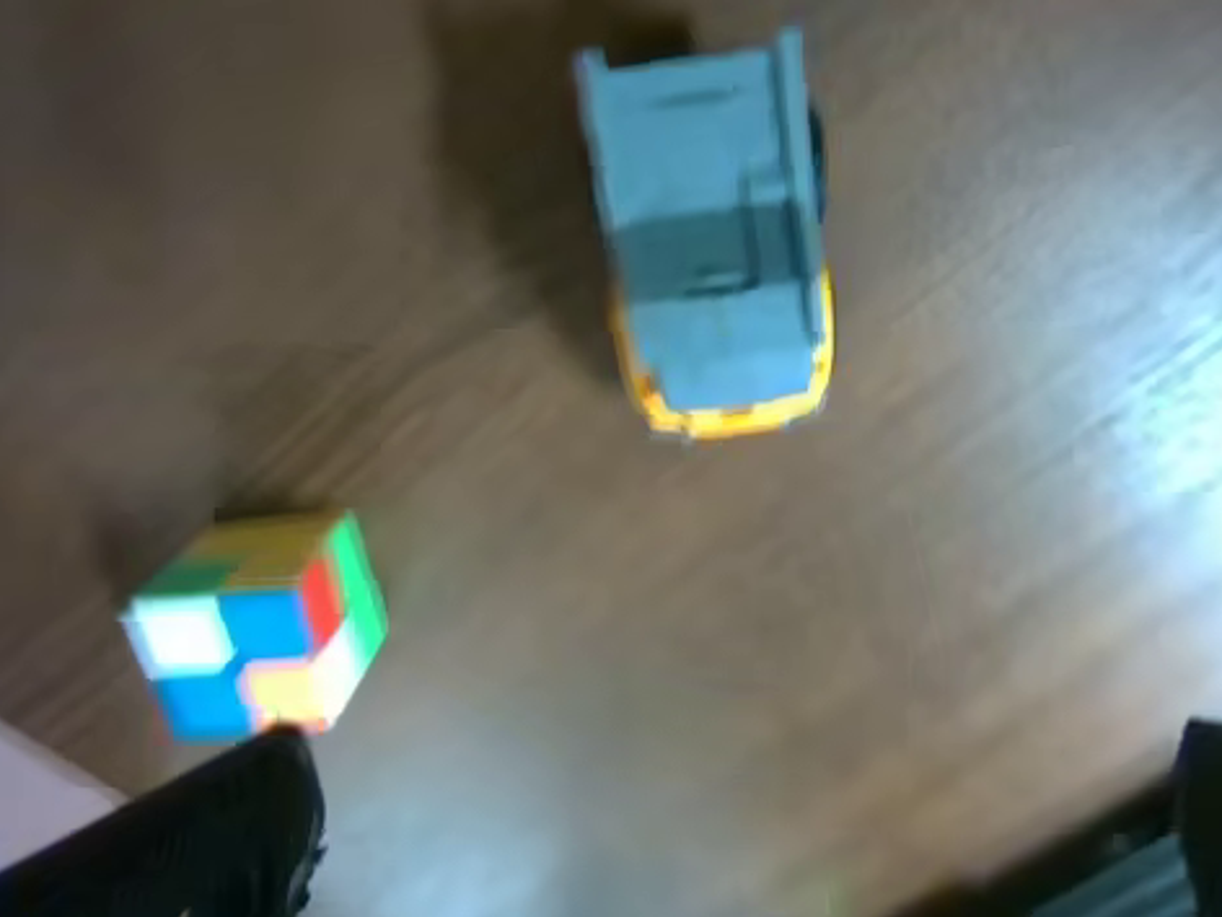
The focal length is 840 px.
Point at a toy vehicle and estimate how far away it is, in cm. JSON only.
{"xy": [700, 125], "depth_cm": 18.3}
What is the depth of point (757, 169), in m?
0.186
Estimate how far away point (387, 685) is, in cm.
31.7
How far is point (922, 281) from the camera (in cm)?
26.2
